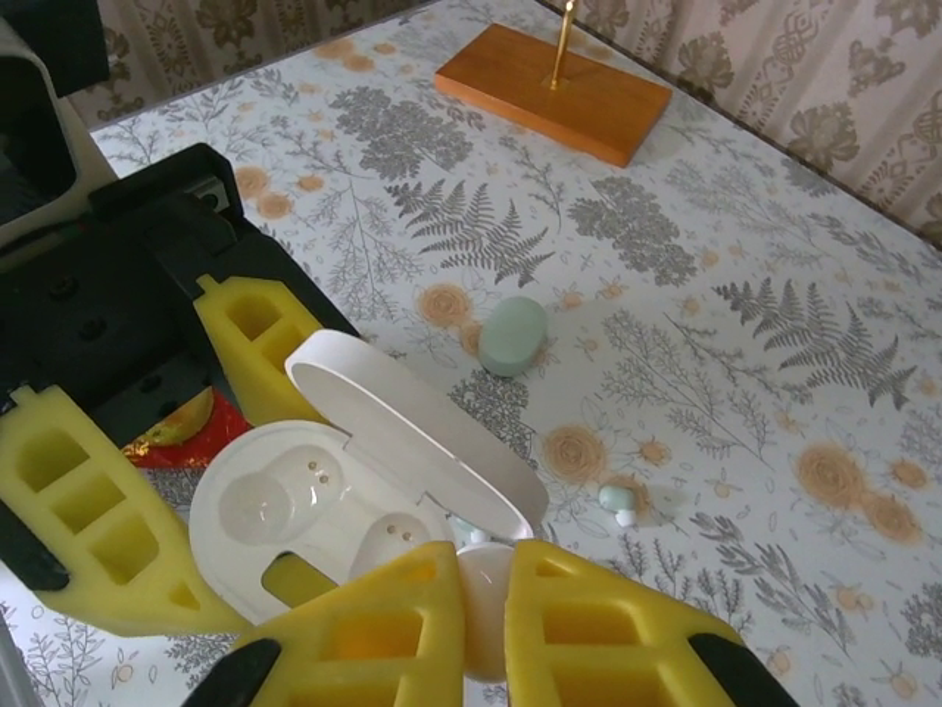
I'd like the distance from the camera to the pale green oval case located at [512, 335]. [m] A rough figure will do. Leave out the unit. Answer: 0.40
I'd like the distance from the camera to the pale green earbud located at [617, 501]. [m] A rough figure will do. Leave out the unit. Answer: 0.35
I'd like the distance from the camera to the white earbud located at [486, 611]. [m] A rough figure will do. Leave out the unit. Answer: 0.08
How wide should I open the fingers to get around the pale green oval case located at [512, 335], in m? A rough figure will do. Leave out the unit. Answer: 0.04
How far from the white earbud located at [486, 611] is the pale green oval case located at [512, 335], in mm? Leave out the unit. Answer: 322
